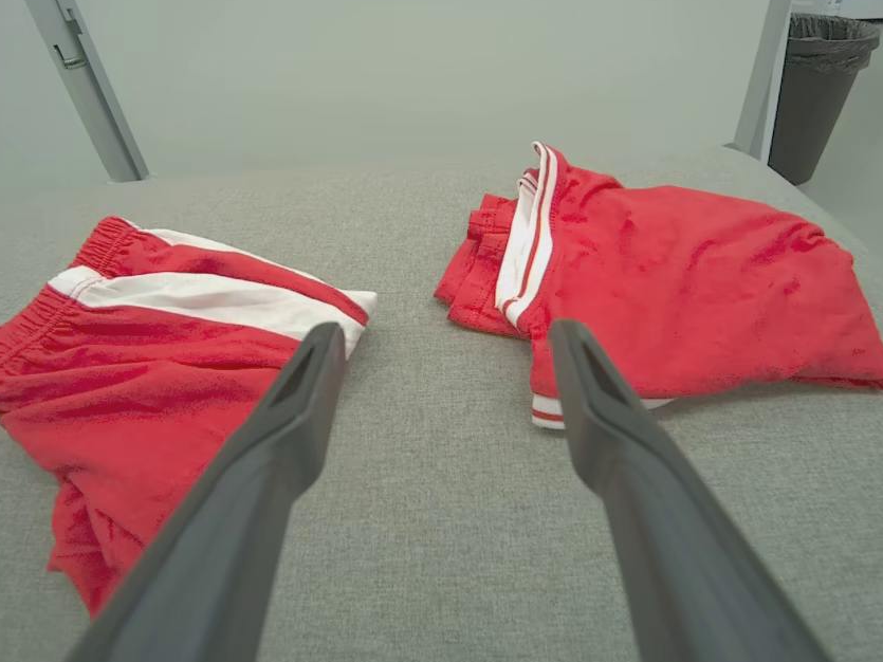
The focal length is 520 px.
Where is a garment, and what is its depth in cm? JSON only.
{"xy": [707, 284], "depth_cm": 26.4}
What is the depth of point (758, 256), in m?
0.281
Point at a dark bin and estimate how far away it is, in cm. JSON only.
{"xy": [830, 44], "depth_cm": 90.1}
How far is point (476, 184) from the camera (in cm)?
42.3
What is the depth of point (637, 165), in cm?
45.4
